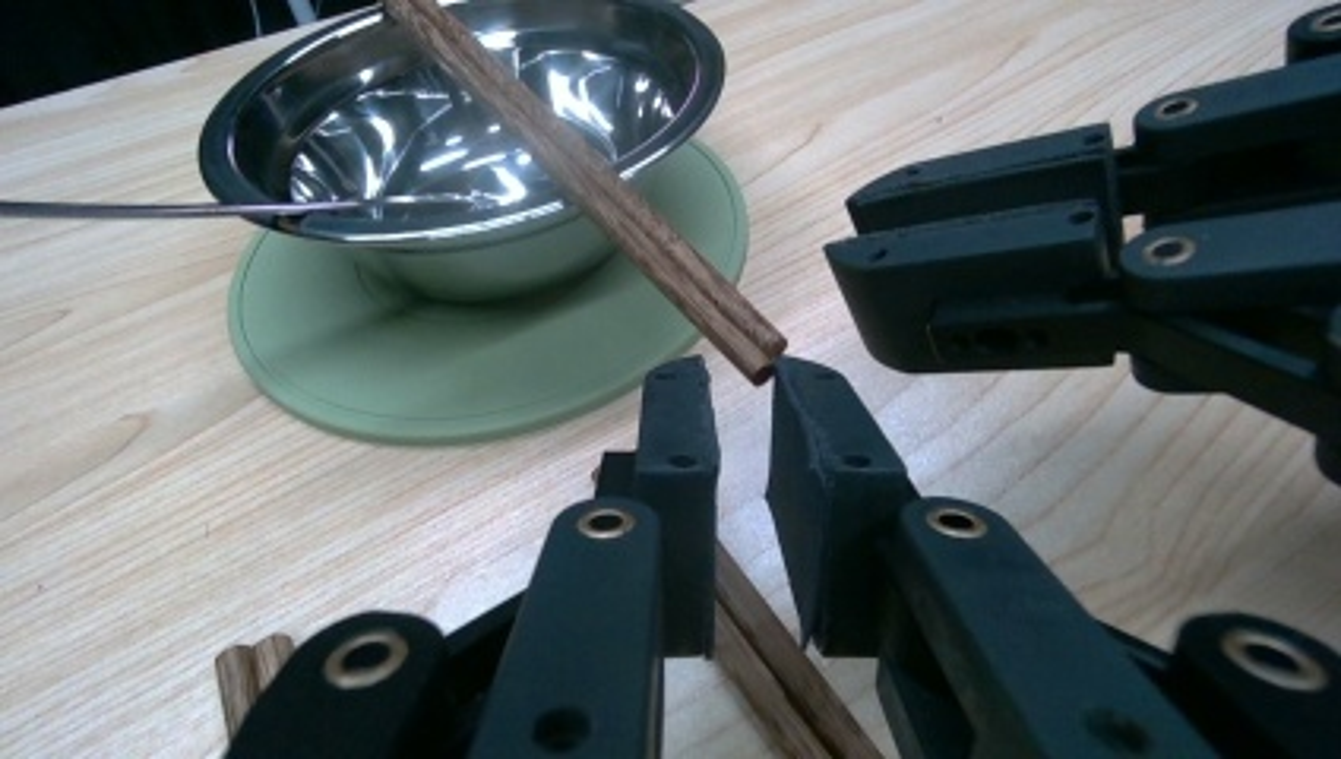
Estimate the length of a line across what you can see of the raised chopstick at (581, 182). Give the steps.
Actual size: about 1.0 cm
Endpoints: (567, 197), (603, 161)
Size in the image = sqrt((603 - 567)^2 + (197 - 161)^2) = 51 px
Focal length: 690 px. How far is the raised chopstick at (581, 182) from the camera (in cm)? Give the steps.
Depth = focal length * actual size / size in the image = 690 * 1.0 / 51 = 13.5 cm
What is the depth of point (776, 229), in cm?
21.6
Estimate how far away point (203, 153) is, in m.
0.170
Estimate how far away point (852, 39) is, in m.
0.298
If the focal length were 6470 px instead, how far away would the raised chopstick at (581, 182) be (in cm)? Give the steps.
Depth = focal length * actual size / size in the image = 6470 * 1.0 / 51 = 126.9 cm
